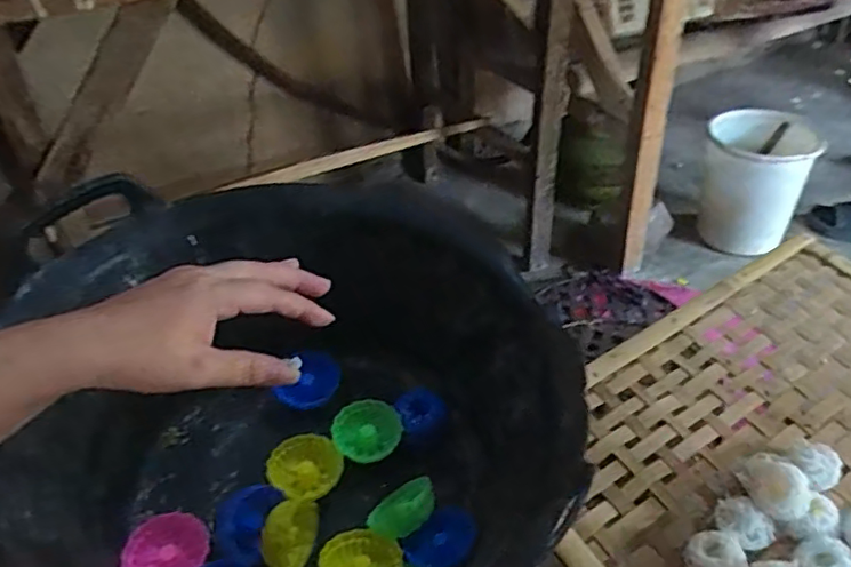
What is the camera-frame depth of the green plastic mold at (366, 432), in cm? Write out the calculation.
Edge pixels: (330, 431), (403, 431)
True span across the line of sight ≈ 6.7 cm
Span in pixels = 403 - 330 = 73 px
Focal length ≈ 660 px
Depth = focal length * true span / span in pixels = 660 * 6.7 / 73 = 60.6 cm
